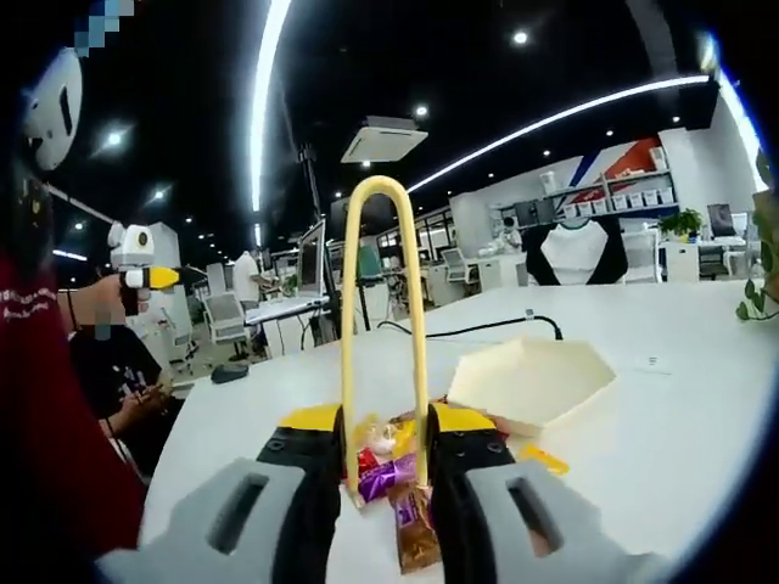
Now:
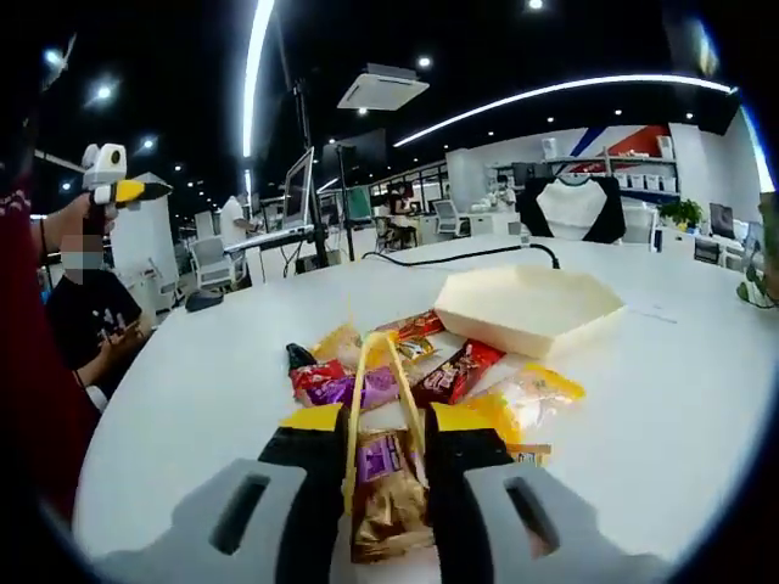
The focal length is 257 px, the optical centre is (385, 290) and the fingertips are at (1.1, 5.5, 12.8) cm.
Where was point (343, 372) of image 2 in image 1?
[376, 462]
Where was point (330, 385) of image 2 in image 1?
[367, 474]
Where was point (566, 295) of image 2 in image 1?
[566, 367]
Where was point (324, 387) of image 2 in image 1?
[363, 476]
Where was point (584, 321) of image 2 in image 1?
[580, 400]
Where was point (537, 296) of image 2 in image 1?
[540, 371]
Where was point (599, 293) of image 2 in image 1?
[595, 365]
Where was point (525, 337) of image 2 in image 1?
[523, 426]
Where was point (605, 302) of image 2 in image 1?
[600, 374]
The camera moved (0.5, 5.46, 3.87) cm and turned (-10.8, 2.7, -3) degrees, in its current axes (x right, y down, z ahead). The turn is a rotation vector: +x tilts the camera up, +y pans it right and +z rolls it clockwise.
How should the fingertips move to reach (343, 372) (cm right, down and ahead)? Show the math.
Same point in image 1: (376, 462)
Lens distortion: too large to triangulate
Depth ≈ 18.9 cm
Right of the camera ≈ -3.2 cm
Down from the camera ≈ 6.4 cm
Offset = (right, down, depth) - fingertips = (-3.2, 6.4, 18.9) - (1.1, 5.5, 12.8) = (-4.3, 0.9, 6.1) cm
If I closed now, would that point be between the fingertips? no
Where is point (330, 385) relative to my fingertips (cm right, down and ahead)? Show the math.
Same point in image 1: (367, 474)
Lens distortion: too large to triangulate
Depth ≈ 16.3 cm
Right of the camera ≈ -3.8 cm
Down from the camera ≈ 6.4 cm
Offset = (right, down, depth) - fingertips = (-3.8, 6.4, 16.3) - (1.1, 5.5, 12.8) = (-4.9, 0.9, 3.5) cm
If I closed now, would that point be between the fingertips? no
